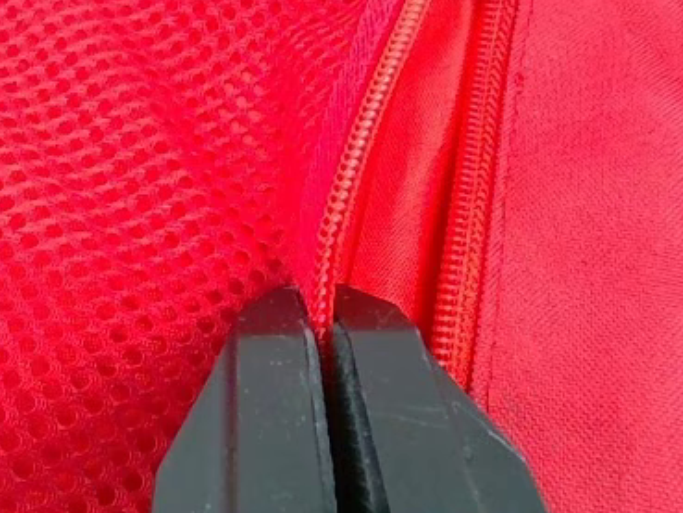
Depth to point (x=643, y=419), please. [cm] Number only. 9.5
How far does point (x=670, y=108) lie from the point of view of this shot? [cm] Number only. 12.0
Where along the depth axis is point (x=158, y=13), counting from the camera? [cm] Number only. 12.7
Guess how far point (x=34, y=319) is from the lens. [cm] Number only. 9.6
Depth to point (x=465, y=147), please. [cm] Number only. 11.0
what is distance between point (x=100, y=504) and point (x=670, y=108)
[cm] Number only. 10.3
